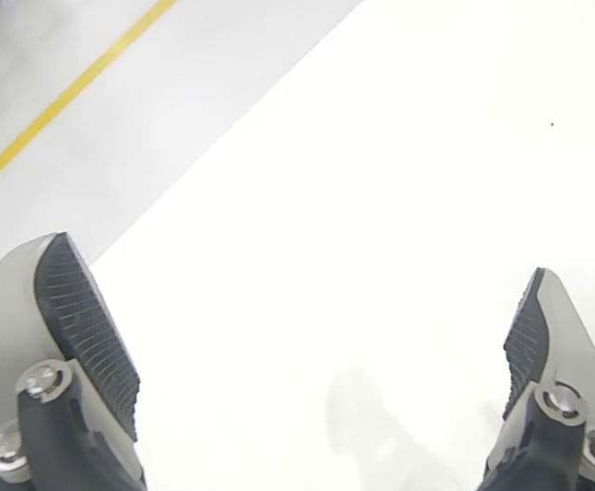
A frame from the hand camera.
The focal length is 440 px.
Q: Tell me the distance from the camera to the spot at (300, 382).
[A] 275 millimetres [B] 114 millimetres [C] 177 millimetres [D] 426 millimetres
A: A
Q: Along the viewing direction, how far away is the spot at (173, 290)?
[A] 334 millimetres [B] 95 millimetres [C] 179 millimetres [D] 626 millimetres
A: A
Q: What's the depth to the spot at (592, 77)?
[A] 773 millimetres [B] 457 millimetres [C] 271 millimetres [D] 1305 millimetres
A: C
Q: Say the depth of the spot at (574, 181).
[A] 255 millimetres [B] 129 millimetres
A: A
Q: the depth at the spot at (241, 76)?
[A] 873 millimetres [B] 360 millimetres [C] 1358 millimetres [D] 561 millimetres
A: C
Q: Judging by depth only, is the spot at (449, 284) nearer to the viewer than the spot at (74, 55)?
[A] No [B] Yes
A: B
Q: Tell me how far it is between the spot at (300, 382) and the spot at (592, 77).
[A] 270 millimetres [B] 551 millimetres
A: A
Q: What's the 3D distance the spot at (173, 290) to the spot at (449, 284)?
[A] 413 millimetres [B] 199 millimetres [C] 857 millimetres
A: B
